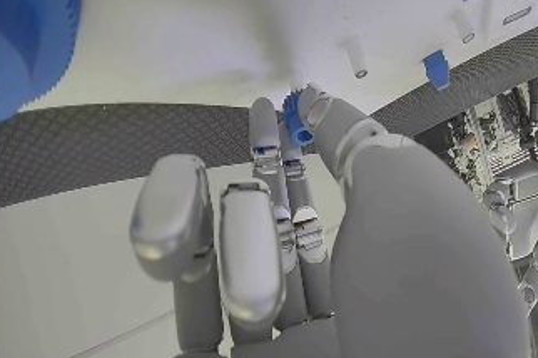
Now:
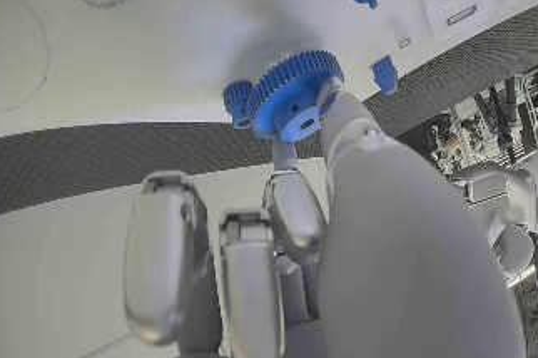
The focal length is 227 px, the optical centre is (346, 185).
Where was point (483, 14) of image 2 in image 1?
[534, 15]
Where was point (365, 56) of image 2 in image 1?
[420, 49]
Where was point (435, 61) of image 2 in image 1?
[477, 58]
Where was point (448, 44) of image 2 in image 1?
[495, 42]
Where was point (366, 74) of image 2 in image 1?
[416, 67]
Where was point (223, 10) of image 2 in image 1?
out of view
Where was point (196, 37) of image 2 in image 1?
[266, 8]
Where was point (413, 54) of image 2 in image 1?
[462, 51]
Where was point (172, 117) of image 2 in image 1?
[216, 104]
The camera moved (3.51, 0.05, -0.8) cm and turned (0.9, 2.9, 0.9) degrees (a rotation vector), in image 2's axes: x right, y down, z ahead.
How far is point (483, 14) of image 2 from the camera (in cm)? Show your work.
In image 1: (534, 15)
Lens distortion: too large to triangulate
Depth: about 15.5 cm
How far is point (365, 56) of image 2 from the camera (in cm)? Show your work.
In image 1: (420, 49)
Lens distortion: too large to triangulate
Depth: about 17.7 cm
